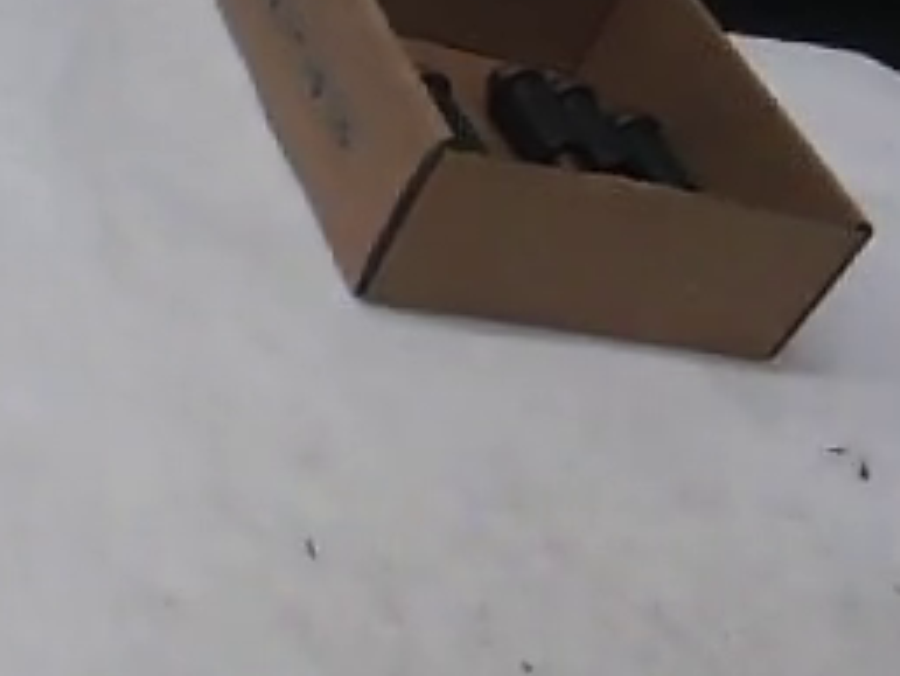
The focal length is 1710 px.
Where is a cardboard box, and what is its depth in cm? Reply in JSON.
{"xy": [481, 250], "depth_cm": 45.4}
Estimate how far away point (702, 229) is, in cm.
47.3
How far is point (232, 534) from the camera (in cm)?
37.4
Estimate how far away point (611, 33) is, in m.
0.601
